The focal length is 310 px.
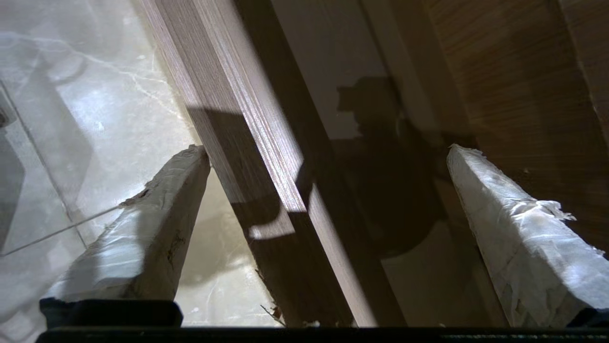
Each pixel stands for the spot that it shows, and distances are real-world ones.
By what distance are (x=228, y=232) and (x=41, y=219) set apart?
11.79 inches

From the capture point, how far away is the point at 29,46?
0.499 metres

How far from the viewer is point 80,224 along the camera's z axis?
0.516 m

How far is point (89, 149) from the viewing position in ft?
1.700

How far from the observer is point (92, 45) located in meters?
0.518

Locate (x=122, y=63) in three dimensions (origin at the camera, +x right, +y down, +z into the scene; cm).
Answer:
(-31.6, -18.9, 52.9)

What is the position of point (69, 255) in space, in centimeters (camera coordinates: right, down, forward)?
(-39.5, 13.5, 51.2)

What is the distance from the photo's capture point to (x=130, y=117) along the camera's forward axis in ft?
1.744

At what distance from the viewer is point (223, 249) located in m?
0.565

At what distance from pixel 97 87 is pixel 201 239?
1.023 feet

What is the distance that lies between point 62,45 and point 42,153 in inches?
7.13

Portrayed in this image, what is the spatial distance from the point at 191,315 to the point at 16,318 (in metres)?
0.266

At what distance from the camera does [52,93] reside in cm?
50.6

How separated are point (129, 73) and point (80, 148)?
0.492 ft

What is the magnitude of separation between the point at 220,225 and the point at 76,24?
0.414 metres

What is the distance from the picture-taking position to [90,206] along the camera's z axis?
20.42 inches

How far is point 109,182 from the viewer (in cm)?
52.5

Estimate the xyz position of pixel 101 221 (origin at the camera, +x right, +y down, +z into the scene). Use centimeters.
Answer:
(-35.0, 8.2, 52.5)
